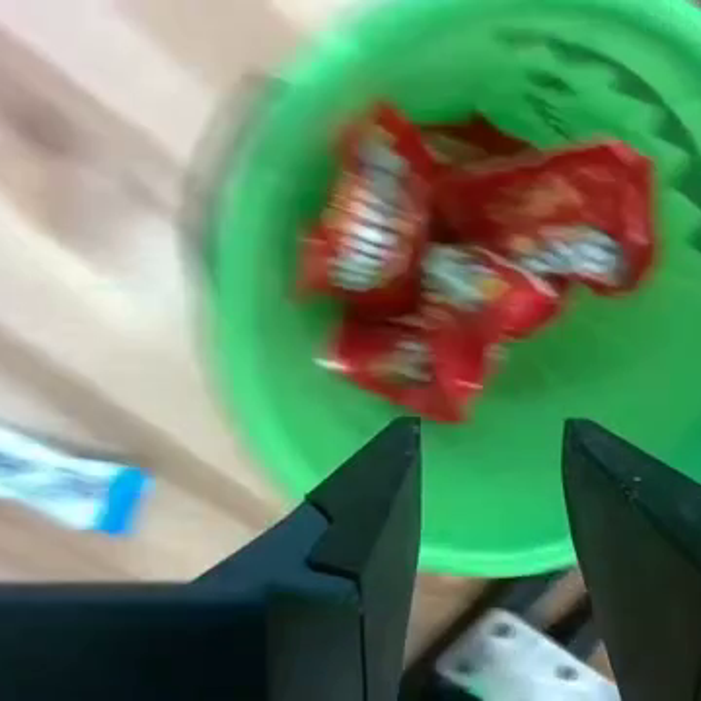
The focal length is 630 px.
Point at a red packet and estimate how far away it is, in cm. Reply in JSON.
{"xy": [367, 236], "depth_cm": 20.9}
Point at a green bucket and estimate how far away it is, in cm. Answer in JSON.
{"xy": [661, 361], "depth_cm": 22.6}
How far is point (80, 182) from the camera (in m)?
0.256
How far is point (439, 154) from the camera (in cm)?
24.8
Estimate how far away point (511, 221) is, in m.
0.231
